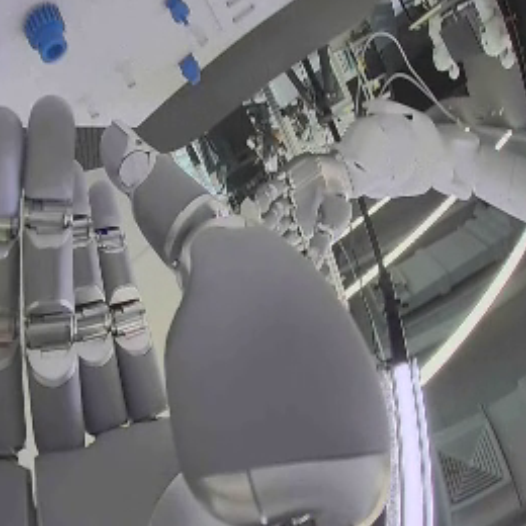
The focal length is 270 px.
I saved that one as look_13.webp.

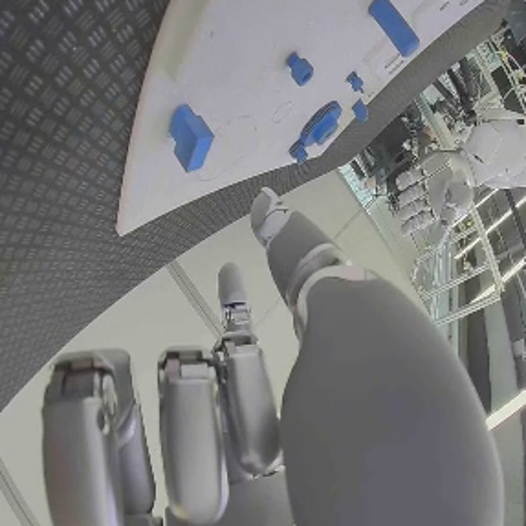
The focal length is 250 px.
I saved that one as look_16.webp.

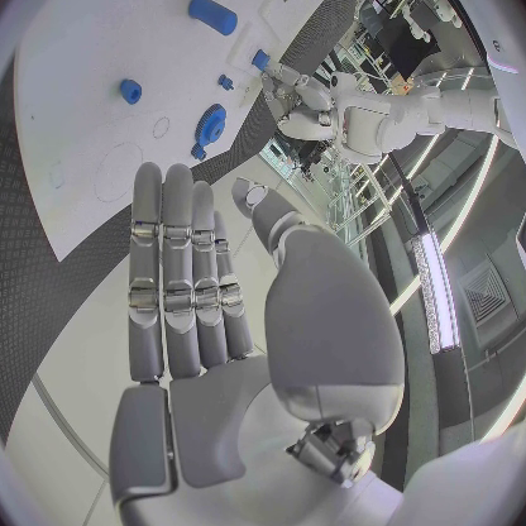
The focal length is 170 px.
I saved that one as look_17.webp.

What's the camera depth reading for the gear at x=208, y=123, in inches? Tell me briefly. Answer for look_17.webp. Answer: It's roughly 9in from the lens.
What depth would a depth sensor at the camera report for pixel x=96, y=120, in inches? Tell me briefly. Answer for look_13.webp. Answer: The camera is 10in from pixel x=96, y=120.
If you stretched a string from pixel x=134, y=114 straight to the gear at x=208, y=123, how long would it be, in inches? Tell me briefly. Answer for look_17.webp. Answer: Roughly 5in.
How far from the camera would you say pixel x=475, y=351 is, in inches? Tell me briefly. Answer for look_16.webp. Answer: Close to 89in.
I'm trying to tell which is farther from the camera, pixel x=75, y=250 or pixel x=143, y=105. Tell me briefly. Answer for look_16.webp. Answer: My answer is pixel x=75, y=250.
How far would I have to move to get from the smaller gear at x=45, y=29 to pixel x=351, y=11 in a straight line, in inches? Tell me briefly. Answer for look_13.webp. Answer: Roughly 23in in a straight line.
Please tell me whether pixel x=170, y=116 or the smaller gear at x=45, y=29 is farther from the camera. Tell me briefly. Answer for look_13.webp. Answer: Pixel x=170, y=116.
